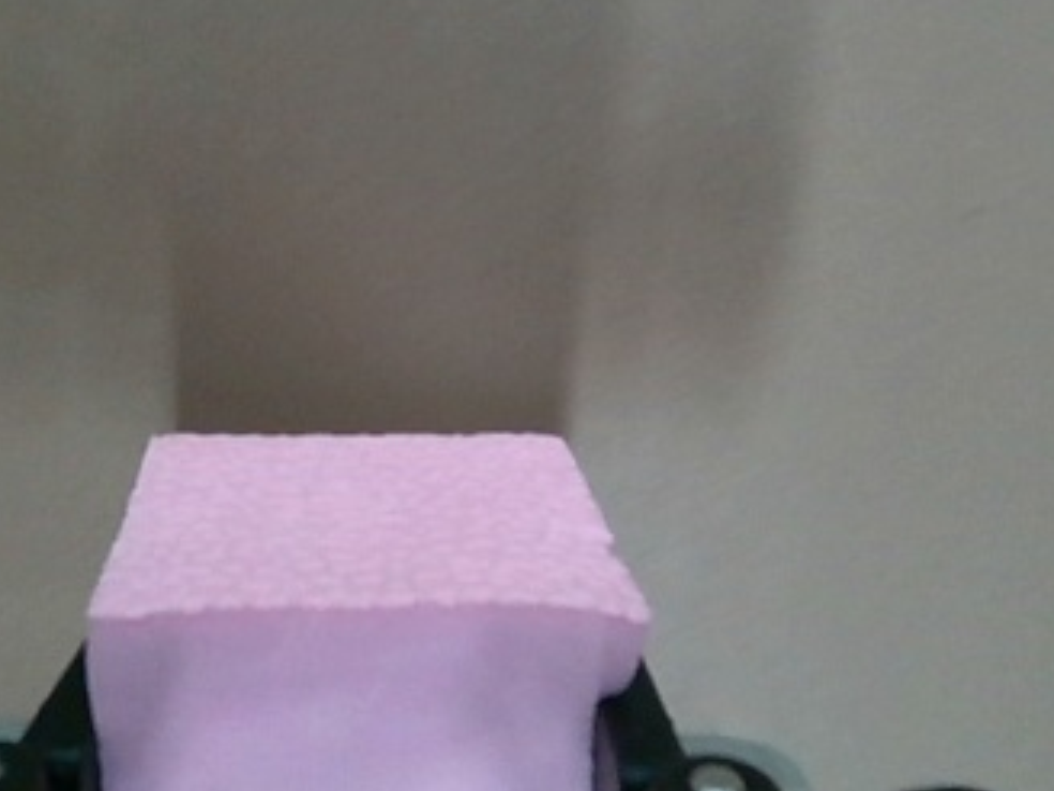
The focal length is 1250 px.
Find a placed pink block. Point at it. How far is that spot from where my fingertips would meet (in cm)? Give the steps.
Where the fingertips would meet: at (369, 710), depth: about 16.4 cm
Placed pink block: at (361, 641), depth: about 12.2 cm
Forward = object depth - fingertip depth = 12.2 - 16.4 = -4.2 cm
Right of the fingertips: about 0.2 cm
Down from the fingertips: about -2.3 cm
Total distance = sqrt(forward^2 + right^2 + down^2) = sqrt((-4.2)^2 + 0.2^2 + (-2.3)^2) = 4.8 cm
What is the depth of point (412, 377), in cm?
20.2
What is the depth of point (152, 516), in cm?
14.2
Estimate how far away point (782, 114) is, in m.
0.195
